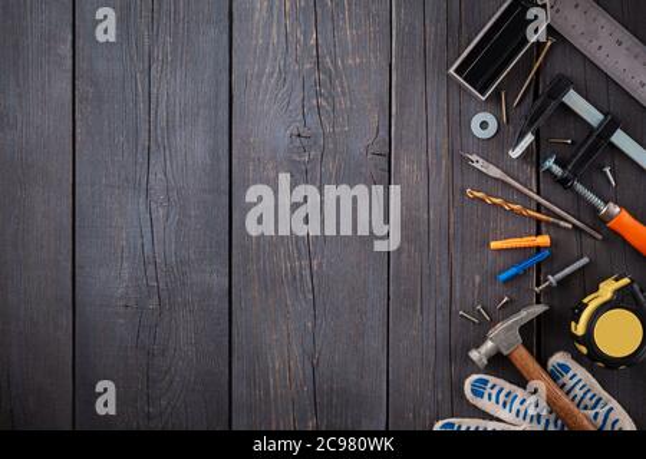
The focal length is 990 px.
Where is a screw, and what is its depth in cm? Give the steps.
Pixel: (534, 71)
Edge pixels: (514, 108), (551, 38)
Apparent size = √((551 − 514)² + (108 − 38)²) = 79 px
Actual size ≈ 7.6 cm
Depth = focal length × actual size / apparent size = 990 × 7.6 / 79 = 95.2 cm
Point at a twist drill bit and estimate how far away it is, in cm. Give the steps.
Pixel: (516, 208)
Edge pixels: (467, 191), (572, 227)
Apparent size = √((572 − 467)² + (227 − 191)²) = 111 px
Actual size ≈ 10.7 cm
Depth = focal length × actual size / apparent size = 990 × 10.7 / 111 = 95.4 cm
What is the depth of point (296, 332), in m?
0.981
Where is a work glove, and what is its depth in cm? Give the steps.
Pixel: (536, 406)
Edge pixels: (435, 425), (616, 400)
Apparent size = √((616 − 435)² + (425 − 400)²) = 183 px
Actual size ≈ 17.7 cm
Depth = focal length × actual size / apparent size = 990 × 17.7 / 183 = 95.8 cm
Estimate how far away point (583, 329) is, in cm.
92.1
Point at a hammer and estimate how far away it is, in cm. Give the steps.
Pixel: (529, 365)
Edge pixels: (495, 326), (583, 429)
Apparent size = √((583 − 495)² + (429 − 326)²) = 135 px
Actual size ≈ 12.8 cm
Depth = focal length × actual size / apparent size = 990 × 12.8 / 135 = 93.9 cm
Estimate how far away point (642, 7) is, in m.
0.958
